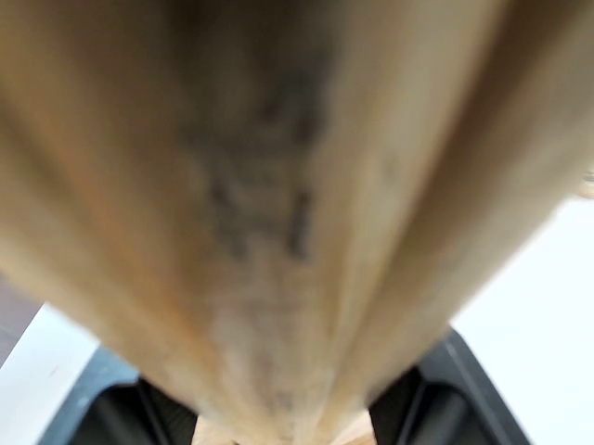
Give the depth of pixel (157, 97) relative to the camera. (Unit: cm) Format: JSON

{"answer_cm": 4.4}

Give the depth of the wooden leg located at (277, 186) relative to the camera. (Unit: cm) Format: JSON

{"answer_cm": 4.6}

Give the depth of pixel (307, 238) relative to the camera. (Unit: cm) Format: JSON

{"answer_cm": 4.8}

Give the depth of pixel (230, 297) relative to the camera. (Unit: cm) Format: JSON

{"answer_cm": 5.3}

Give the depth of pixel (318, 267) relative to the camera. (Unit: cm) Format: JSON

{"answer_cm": 5.0}

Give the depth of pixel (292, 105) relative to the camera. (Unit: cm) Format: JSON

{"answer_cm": 4.2}

